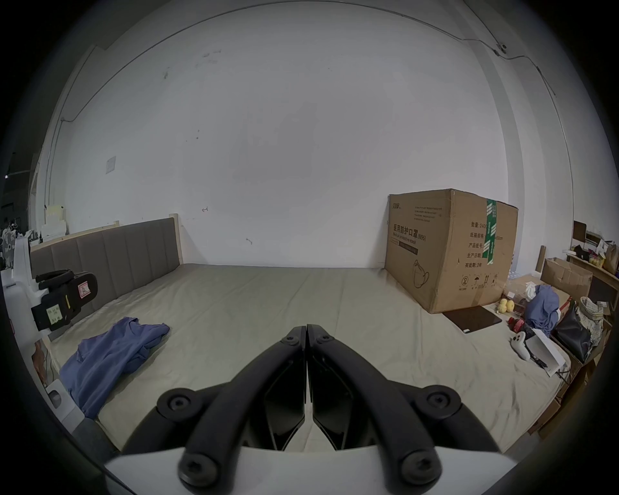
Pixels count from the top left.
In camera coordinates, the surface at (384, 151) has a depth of 1022 mm.
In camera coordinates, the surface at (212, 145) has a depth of 1037 mm.
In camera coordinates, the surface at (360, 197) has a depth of 1106 mm.
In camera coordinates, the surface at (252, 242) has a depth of 1185 mm.
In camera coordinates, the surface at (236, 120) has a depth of 994 mm.
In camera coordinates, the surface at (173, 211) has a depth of 1138 mm.
